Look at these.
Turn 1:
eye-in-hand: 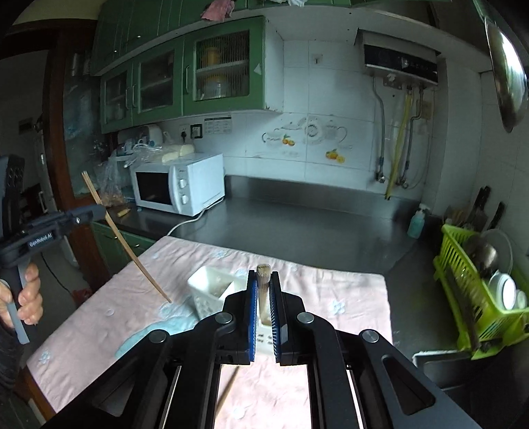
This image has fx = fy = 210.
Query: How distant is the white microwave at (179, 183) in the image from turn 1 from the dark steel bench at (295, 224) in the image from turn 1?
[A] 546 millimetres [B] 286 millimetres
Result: A
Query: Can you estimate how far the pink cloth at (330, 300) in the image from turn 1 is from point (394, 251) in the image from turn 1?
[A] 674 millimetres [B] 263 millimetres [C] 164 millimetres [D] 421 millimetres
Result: D
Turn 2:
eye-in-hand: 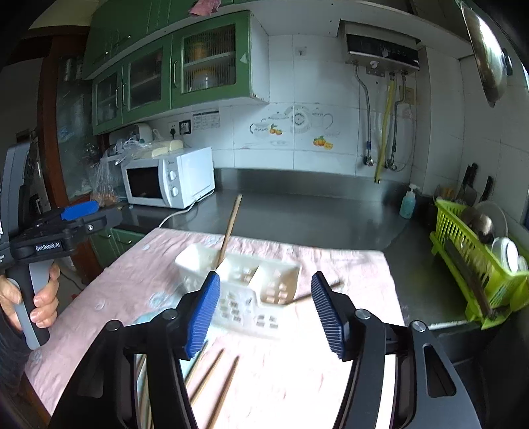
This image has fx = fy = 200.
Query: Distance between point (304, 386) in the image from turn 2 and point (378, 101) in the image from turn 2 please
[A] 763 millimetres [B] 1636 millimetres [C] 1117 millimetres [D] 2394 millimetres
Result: C
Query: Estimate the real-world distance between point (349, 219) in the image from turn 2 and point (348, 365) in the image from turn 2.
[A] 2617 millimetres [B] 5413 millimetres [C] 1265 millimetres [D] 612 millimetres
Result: D
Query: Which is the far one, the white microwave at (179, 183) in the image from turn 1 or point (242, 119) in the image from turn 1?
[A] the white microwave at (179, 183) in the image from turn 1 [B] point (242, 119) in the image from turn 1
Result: B
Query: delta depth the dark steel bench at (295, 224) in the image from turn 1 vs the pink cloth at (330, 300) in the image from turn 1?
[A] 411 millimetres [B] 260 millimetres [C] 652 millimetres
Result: A
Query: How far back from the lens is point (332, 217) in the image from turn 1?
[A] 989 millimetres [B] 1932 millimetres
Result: A
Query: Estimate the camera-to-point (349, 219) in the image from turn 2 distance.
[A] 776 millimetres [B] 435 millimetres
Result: A
